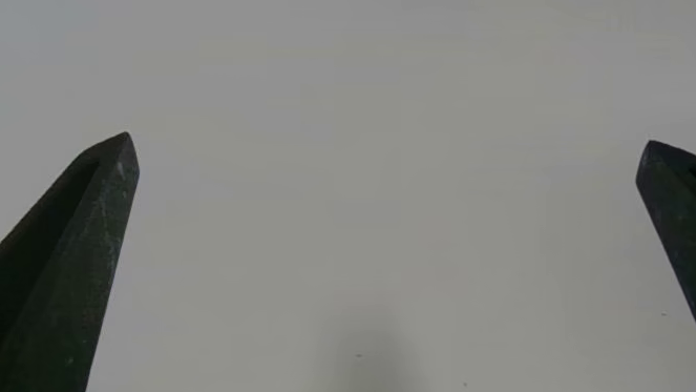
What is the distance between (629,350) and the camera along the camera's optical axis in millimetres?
212

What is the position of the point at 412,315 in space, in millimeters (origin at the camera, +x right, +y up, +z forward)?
(21, -39, 222)

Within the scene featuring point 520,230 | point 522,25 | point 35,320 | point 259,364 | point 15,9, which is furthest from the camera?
point 15,9

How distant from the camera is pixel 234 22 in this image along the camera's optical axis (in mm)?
340

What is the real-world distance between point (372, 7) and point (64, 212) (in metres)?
0.274

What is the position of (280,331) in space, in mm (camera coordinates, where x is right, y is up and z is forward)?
(-22, -44, 219)

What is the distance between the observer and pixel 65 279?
0.286 feet

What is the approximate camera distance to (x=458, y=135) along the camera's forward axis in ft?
0.918

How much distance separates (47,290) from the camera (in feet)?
0.270

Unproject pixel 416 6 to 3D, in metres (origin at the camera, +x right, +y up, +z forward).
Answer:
(0.035, 0.097, 0.344)

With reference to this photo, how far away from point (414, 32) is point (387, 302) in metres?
0.156

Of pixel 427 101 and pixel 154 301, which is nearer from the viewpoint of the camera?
pixel 154 301

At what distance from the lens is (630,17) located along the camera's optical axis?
33.3 cm

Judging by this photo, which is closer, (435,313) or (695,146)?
(435,313)

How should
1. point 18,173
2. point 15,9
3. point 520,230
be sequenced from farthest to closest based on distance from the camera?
point 15,9 → point 18,173 → point 520,230

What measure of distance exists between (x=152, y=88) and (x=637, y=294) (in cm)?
21.7

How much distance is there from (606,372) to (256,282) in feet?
0.376

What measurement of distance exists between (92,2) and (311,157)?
172mm

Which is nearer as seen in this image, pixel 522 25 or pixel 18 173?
pixel 18 173

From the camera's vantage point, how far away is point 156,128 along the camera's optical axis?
28.7 centimetres

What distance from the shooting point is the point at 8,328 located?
3.04 inches

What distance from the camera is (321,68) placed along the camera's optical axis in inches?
12.30

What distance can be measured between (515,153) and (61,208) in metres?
0.207
